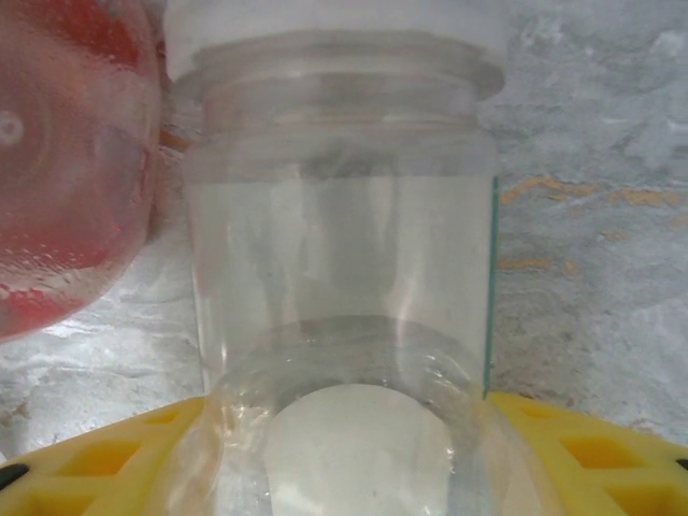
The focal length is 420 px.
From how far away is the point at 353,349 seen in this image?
76 mm

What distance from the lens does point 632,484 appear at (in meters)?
0.057

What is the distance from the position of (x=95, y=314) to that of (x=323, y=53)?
0.269 feet

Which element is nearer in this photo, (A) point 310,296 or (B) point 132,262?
(A) point 310,296

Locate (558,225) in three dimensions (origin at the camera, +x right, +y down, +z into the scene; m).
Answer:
(0.043, -0.007, 0.084)

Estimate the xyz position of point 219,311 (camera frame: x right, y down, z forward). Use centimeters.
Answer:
(-2.4, 1.0, 8.0)

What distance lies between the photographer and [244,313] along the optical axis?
0.078 meters

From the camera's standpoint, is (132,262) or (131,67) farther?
(132,262)

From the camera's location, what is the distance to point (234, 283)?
0.077 meters

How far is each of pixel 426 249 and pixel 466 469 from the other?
0.043 meters

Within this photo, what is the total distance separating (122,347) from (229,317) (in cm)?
4.3

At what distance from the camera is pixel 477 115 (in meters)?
0.081

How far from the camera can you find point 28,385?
0.110 m

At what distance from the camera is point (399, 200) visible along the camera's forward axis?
0.074 m

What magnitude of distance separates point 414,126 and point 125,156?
0.181 ft

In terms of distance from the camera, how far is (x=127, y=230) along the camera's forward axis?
85 millimetres

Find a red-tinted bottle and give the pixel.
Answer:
(65,161)

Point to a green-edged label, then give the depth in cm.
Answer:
(339, 270), 7.4 cm
